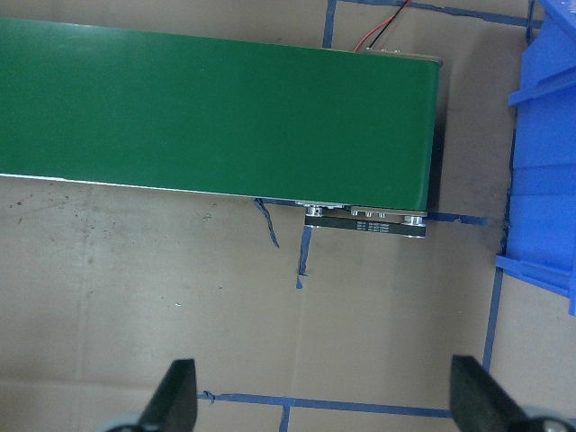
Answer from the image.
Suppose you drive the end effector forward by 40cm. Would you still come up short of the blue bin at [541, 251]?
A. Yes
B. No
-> B
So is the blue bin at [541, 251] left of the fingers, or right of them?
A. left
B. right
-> B
